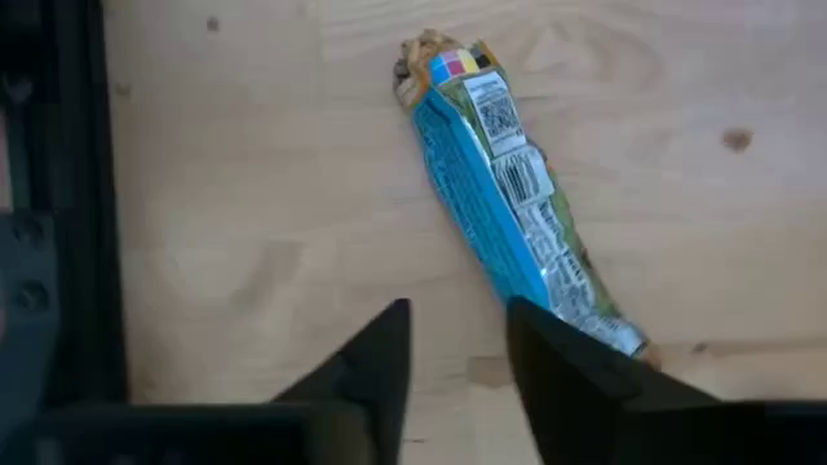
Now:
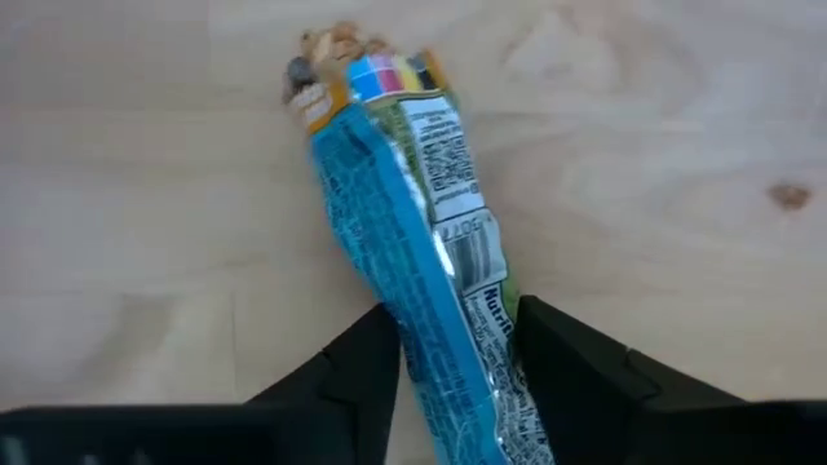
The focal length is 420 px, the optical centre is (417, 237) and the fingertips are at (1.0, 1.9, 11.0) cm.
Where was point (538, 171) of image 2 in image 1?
[553, 135]
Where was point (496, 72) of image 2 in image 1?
[518, 70]
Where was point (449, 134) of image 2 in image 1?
[498, 97]
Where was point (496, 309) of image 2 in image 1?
[549, 216]
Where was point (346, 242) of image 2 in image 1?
[436, 177]
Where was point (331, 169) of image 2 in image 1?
[424, 130]
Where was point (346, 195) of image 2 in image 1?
[435, 146]
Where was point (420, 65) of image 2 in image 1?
[477, 52]
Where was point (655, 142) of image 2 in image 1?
[631, 109]
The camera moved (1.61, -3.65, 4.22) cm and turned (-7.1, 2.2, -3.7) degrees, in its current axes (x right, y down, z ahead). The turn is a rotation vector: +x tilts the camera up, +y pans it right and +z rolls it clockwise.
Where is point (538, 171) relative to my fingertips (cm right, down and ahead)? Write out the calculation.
In image 1: (553, 135)
Lens distortion: small
Corrected for the turn = (553, 135) rotated by (7.1, -2.2, 3.7) degrees = (548, 88)
Shift in y = 88 - 171 = -83 px
Pixels from centre = 88 - 237 = -149 px
Depth = (focal length × move down - pixels from centre × move ahead) / shift = (420 × (-3.65) - (-149) × 4.22) / (-83) = (-1533 - (-628.78)) / (-83) = -904.22 / (-83) = 10.9 cm
Right of the camera = (x - centre x) × depth / focal length = (538 - 417) × 10.9 / 420 = 3.1 cm
Down from the camera = (y - centre y) × depth / focal length = (171 - 237) × 10.9 / 420 = -1.7 cm
Offset = (right, down, depth) - fingertips = (3.1, -1.7, 10.9) - (1.0, 1.9, 11.0) = (2.1, -3.6, -0.1) cm
Between the fingers? no
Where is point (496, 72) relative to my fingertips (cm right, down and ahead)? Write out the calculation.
In image 1: (518, 70)
Lens distortion: small
Corrected for the turn = (518, 70) rotated by (7.1, -2.2, 3.7) degrees = (519, 15)
Shift in y = 15 - 72 = -57 px
Pixels from centre = 15 - 237 = -222 px
Depth = (focal length × move down - pixels from centre × move ahead) / shift = (420 × (-3.65) - (-222) × 4.22) / (-57) = (-1533 - (-936.84)) / (-57) = -596.16 / (-57) = 10.5 cm
Right of the camera = (x - centre x) × depth / focal length = (496 - 417) × 10.5 / 420 = 2.0 cm
Down from the camera = (y - centre y) × depth / focal length = (72 - 237) × 10.5 / 420 = -4.1 cm
Offset = (right, down, depth) - fingertips = (2.0, -4.1, 10.5) - (1.0, 1.9, 11.0) = (1.0, -6.0, -0.5) cm
Between the fingers? no
